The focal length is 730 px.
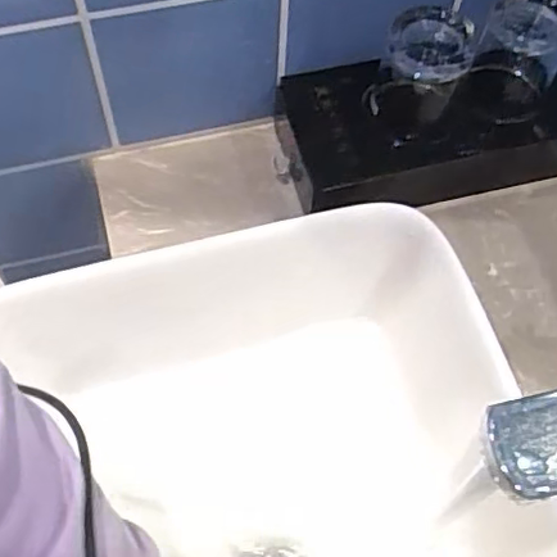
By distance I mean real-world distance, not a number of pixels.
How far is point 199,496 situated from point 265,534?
5.7 centimetres

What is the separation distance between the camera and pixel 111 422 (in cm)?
56.6

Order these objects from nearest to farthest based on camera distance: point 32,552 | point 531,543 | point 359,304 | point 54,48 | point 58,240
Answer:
point 32,552 < point 531,543 < point 54,48 < point 359,304 < point 58,240

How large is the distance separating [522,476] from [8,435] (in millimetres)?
206

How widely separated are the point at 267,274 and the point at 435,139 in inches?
6.94

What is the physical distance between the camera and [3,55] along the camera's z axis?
0.535 metres

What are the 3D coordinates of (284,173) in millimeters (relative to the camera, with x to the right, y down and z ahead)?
(5, -92, 644)

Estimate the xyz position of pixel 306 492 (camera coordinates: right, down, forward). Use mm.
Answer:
(21, 165, 571)

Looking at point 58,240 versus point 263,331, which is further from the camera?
point 58,240

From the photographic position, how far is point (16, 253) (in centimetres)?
67.2

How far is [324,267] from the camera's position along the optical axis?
22.72 inches

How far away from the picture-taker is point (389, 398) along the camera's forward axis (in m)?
0.587

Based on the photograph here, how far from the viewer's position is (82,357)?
1.834ft

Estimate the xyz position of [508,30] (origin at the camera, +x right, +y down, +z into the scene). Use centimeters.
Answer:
(17.8, -19.2, 56.8)

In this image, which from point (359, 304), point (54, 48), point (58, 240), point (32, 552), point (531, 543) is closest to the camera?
point (32, 552)

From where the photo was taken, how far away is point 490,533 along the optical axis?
50.9 centimetres

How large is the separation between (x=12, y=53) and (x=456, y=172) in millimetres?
357

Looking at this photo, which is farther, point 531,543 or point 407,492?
point 407,492

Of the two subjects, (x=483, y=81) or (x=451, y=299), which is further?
(x=483, y=81)

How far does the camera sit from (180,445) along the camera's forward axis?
0.572 m

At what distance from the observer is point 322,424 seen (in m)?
0.589

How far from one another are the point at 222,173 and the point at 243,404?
204 mm

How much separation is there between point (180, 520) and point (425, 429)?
0.655 feet
